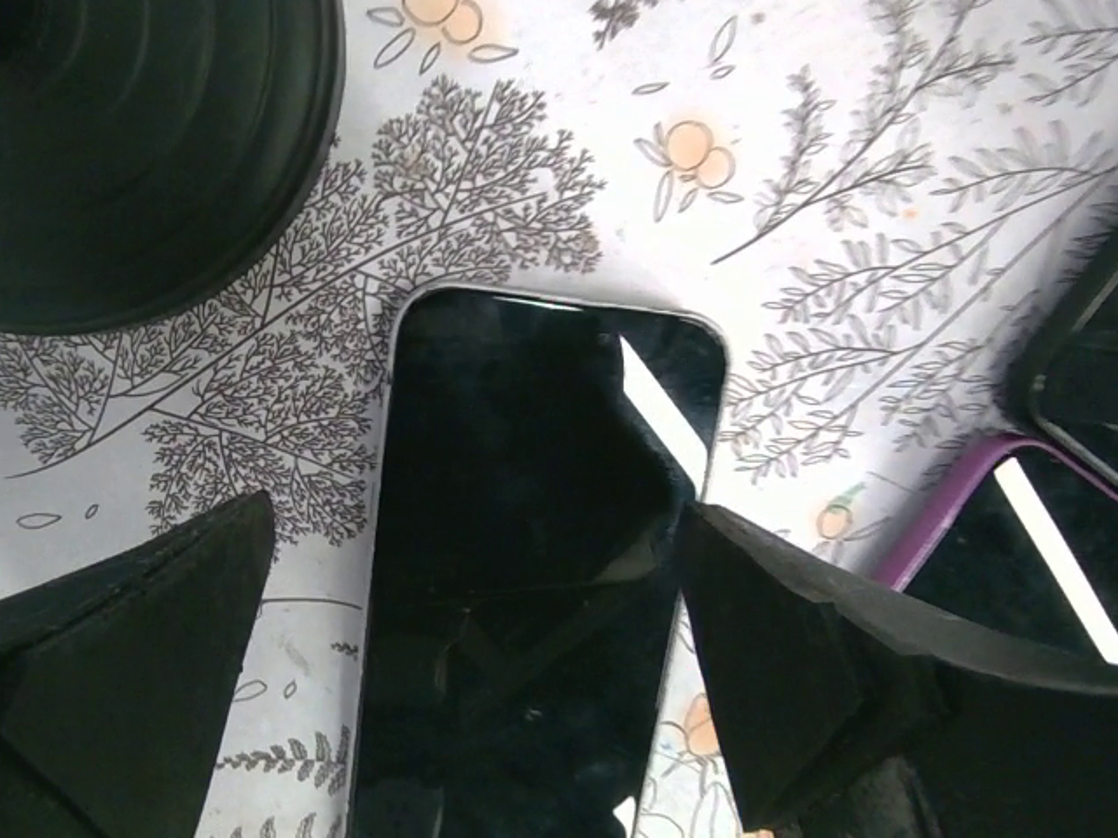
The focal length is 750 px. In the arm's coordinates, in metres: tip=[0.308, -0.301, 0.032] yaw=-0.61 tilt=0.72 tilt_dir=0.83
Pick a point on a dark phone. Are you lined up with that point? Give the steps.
Dark phone: at (1111, 383)
Going straight down, the gripper lands at: (464, 507)
Error right in the image ≈ 0.146 m
Error up in the image ≈ 0.025 m
Image right, in the arm's axes = (cos(yaw), sin(yaw)) = (cos(-0.61), sin(-0.61)) = (0.820, -0.573)
Image up, in the arm's axes = (-sin(yaw), cos(yaw)) = (0.573, 0.820)
Move = error right * image right + error up * image up = 0.146 * (0.820, -0.573) + 0.025 * (0.573, 0.820) = (0.134, -0.063) m
Goal = tip + move = (0.308, -0.301) + (0.134, -0.063) = (0.442, -0.364) m
Length of the move = sqrt(0.134^2 + (-0.063)^2) = 0.148 m
Lined up (within 0.02 m)? 0.148 >= 0.02, so no
